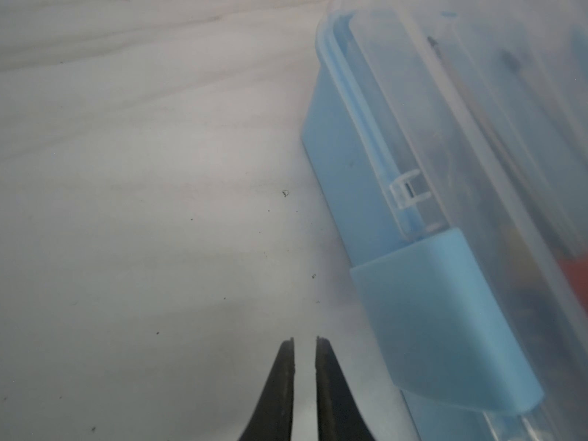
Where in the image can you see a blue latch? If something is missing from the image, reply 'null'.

442,324

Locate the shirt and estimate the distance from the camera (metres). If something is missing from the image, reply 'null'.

null

